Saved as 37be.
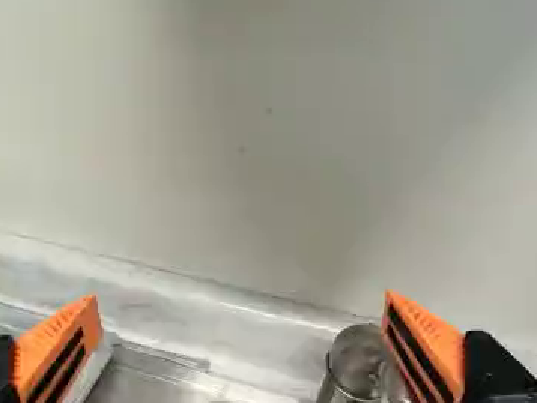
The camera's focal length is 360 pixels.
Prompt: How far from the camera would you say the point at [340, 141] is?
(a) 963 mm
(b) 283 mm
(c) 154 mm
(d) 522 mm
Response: b

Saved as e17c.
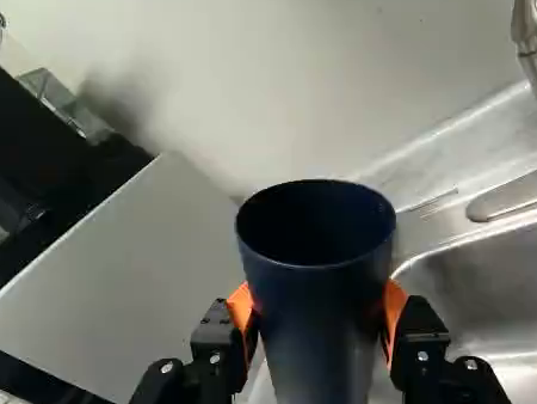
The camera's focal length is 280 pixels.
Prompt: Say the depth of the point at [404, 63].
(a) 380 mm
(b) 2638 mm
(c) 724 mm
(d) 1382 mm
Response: a

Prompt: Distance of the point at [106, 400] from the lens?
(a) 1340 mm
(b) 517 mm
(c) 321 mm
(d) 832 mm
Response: c

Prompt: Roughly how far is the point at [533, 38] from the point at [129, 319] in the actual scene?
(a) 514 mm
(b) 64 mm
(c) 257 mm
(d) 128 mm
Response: a

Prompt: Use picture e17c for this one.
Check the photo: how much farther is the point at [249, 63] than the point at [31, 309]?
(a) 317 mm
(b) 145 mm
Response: b

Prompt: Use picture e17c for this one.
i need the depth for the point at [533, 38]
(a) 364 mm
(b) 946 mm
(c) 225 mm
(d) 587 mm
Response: c

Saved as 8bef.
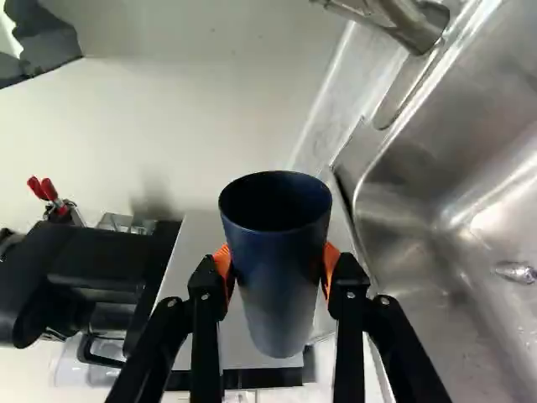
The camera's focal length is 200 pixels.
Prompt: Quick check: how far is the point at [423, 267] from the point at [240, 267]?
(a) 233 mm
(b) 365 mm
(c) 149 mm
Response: b

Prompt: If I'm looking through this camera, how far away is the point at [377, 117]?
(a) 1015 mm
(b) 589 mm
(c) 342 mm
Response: c

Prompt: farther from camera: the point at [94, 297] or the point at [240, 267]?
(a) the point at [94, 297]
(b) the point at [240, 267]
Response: a

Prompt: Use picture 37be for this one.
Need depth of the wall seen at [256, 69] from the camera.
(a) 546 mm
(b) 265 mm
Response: b

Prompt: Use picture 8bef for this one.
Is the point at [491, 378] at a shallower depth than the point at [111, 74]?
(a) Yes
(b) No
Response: a

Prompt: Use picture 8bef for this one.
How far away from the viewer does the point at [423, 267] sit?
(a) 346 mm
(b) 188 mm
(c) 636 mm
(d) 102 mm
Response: a

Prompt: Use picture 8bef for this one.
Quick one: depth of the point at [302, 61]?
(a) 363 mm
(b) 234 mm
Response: a

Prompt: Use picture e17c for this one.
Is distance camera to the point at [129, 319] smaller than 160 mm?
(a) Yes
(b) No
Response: b

